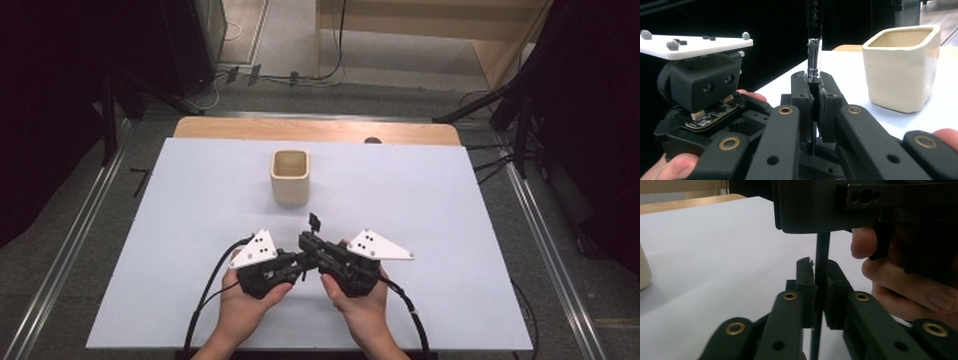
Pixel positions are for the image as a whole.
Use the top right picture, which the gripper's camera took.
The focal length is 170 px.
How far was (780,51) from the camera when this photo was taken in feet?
4.078

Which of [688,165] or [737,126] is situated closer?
[688,165]

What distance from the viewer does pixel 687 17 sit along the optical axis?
2.800 feet

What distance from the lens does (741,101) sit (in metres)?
0.151

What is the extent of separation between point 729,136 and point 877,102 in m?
0.268

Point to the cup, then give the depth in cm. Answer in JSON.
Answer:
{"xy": [901, 67], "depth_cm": 21.1}

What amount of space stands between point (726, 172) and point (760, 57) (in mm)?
1160

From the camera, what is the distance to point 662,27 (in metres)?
0.807

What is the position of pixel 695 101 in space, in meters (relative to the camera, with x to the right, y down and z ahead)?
(-0.076, 0.008, 0.120)

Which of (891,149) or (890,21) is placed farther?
(890,21)

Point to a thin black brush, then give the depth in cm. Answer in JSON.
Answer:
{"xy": [814, 56], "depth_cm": 9.2}

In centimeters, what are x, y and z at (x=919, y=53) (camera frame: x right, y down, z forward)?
(14.3, -4.3, 19.5)

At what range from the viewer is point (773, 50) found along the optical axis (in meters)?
1.204

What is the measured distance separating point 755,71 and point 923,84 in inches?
41.35

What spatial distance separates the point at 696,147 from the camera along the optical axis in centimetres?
10.4

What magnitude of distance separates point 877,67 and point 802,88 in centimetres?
18.5

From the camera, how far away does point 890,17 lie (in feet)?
4.387

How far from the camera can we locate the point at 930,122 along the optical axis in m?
0.229

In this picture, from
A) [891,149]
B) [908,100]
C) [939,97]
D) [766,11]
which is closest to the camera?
[891,149]
